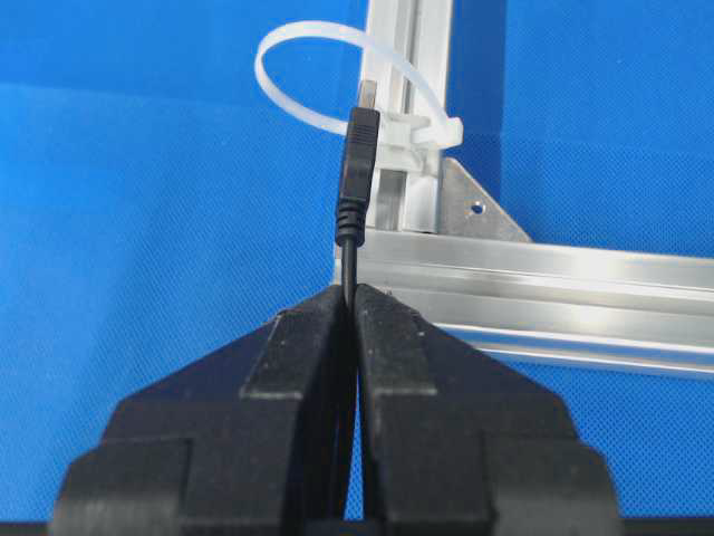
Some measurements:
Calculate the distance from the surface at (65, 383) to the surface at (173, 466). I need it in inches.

approx 7.3 in

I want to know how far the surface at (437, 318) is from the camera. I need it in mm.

Close to 214 mm.

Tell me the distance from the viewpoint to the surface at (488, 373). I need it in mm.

Looks like 91 mm.

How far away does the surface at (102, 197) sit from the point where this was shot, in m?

Close to 0.263 m.

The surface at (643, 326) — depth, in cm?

The depth is 21.4 cm.

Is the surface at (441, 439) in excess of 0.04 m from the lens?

yes

